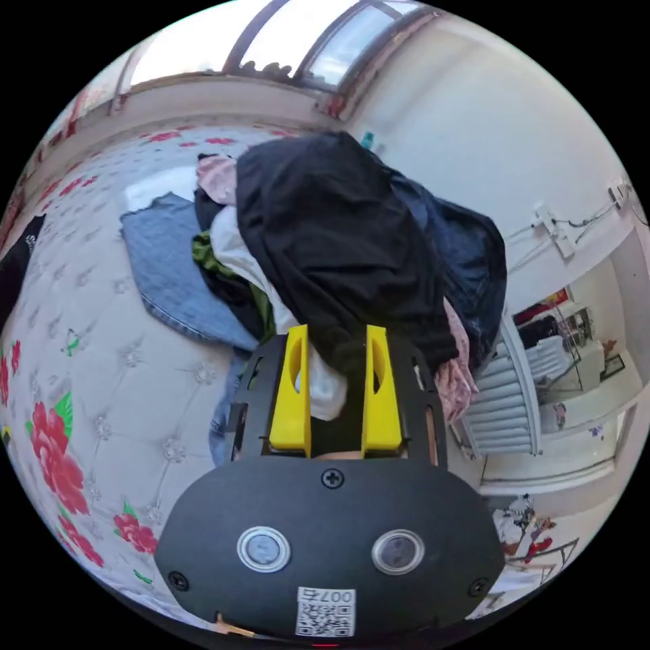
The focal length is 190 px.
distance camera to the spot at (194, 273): 243 millimetres
